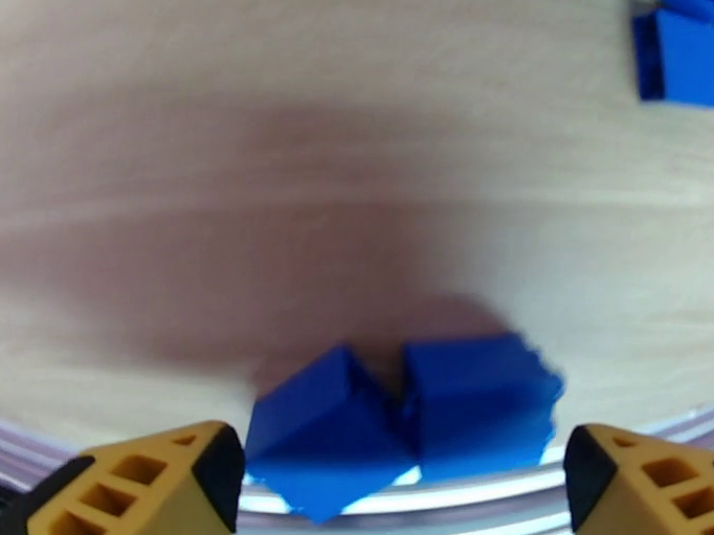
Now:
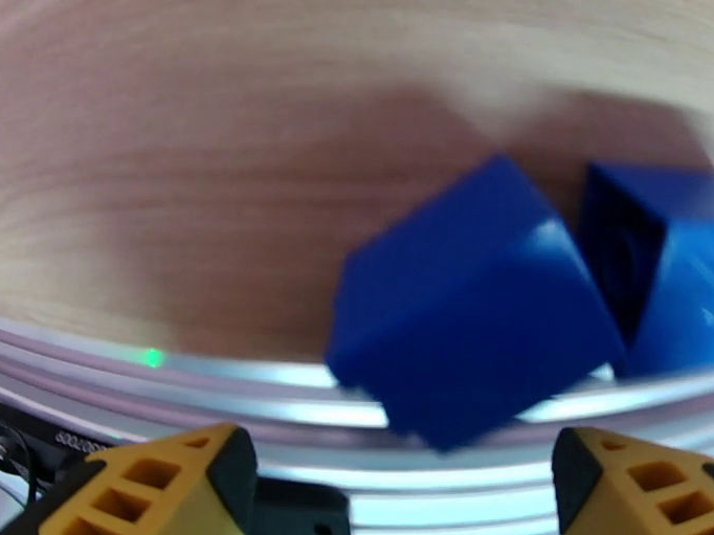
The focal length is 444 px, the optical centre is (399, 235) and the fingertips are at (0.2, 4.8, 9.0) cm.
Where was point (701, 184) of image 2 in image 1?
[487, 348]
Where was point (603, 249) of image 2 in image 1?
[411, 398]
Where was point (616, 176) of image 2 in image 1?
[416, 354]
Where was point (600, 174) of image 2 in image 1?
[408, 350]
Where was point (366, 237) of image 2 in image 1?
[262, 394]
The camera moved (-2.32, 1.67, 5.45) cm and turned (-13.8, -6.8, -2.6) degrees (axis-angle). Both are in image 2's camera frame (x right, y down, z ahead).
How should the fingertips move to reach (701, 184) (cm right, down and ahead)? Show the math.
In image 1: (487, 348)
Lens distortion: too large to triangulate
Estimated depth ≈ 7.3 cm
Right of the camera ≈ 6.2 cm
Down from the camera ≈ -1.0 cm
From the fingertips = (right, down, depth) - fingertips = (6.2, -1.0, 7.3) - (0.2, 4.8, 9.0) = (6.0, -5.8, -1.7) cm
Between the fingers? no
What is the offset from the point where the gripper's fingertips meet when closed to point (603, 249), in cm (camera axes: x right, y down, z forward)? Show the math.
In image 1: (411, 398)
Lens distortion: too large to triangulate
Estimated depth ≈ 7.8 cm
Right of the camera ≈ 3.9 cm
Down from the camera ≈ 0.3 cm
From the fingertips = (right, down, depth) - fingertips = (3.9, 0.3, 7.8) - (0.2, 4.8, 9.0) = (3.7, -4.5, -1.2) cm
Between the fingers? no
